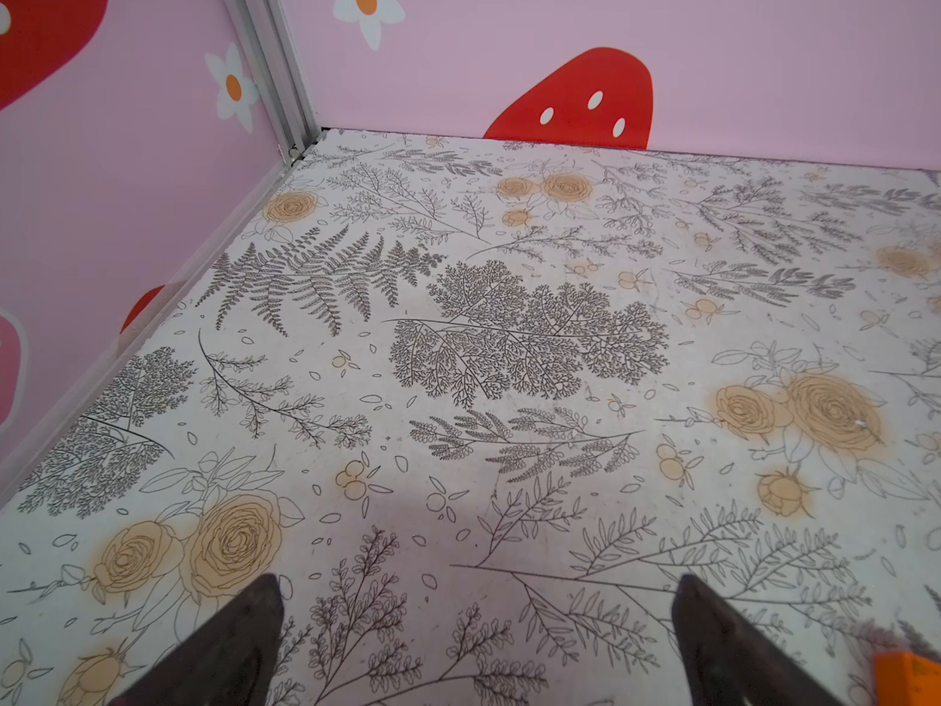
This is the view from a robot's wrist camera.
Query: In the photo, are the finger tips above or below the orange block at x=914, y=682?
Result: Above.
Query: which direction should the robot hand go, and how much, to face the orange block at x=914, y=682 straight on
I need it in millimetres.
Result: Right 133 millimetres; down 48 millimetres.
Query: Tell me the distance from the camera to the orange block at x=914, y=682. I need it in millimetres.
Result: 121 millimetres.
